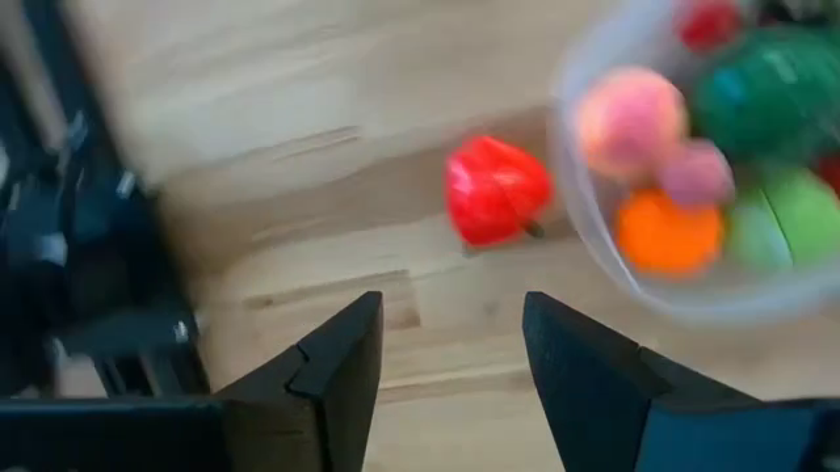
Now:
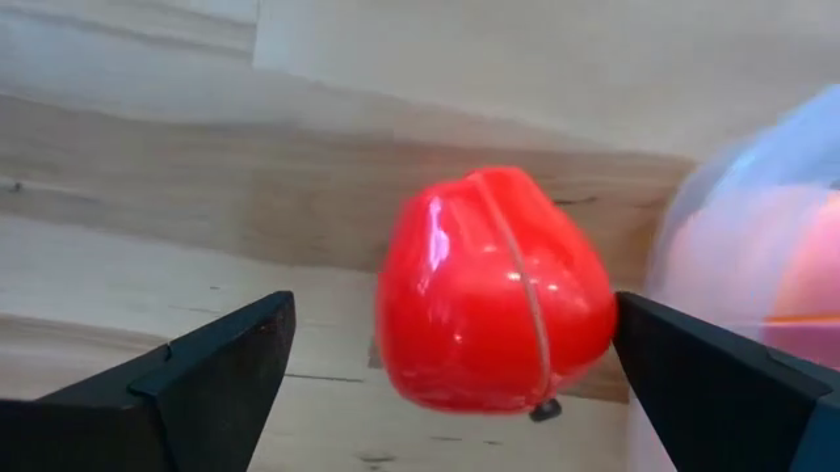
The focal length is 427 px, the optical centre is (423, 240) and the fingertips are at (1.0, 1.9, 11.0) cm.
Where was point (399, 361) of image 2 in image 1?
[461, 230]
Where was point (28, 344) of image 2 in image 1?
[316, 298]
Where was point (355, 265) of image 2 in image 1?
[440, 210]
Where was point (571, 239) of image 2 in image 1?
[514, 160]
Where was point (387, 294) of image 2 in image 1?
[449, 207]
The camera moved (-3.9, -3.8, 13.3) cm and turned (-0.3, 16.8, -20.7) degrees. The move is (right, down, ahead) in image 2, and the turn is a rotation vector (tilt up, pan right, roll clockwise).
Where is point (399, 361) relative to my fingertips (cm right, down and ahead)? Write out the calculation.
In image 1: (461, 230)
Lens distortion: small
With the camera's turn undone = (461, 230) rotated by (0.3, -16.8, 20.7) degrees = (339, 219)
Shift in y = 219 - 361 = -142 px
Pixels from centre = 219 - 240 = -21 px
Depth = (focal length * move down - pixels from centre * move ahead) / shift = (427 * (-3.8) - (-21) * 13.3) / (-142) = (-1622.6 - (-279.3)) / (-142) = -1343.3 / (-142) = 9.5 cm
Right of the camera = (x - centre x) * depth / focal length = (399 - 423) * 9.5 / 427 = -0.5 cm
Down from the camera = (y - centre y) * depth / focal length = (361 - 240) * 9.5 / 427 = 2.7 cm
Offset = (right, down, depth) - fingertips = (-0.5, 2.7, 9.5) - (1.0, 1.9, 11.0) = (-1.5, 0.8, -1.5) cm
Between the fingers? yes
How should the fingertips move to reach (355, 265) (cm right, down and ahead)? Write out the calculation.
In image 1: (440, 210)
Lens distortion: small
With the camera's turn undone = (440, 210) rotated by (0.3, -16.8, 20.7) degrees = (326, 192)
Shift in y = 192 - 265 = -73 px
Pixels from centre = 192 - 240 = -48 px
Depth = (focal length * move down - pixels from centre * move ahead) / shift = (427 * (-3.8) - (-48) * 13.3) / (-73) = (-1622.6 - (-638.4)) / (-73) = -984.2 / (-73) = 13.5 cm
Right of the camera = (x - centre x) * depth / focal length = (355 - 423) * 13.5 / 427 = -2.1 cm
Down from the camera = (y - centre y) * depth / focal length = (265 - 240) * 13.5 / 427 = 0.8 cm
Offset = (right, down, depth) - fingertips = (-2.1, 0.8, 13.5) - (1.0, 1.9, 11.0) = (-3.1, -1.1, 2.5) cm
Between the fingers? no
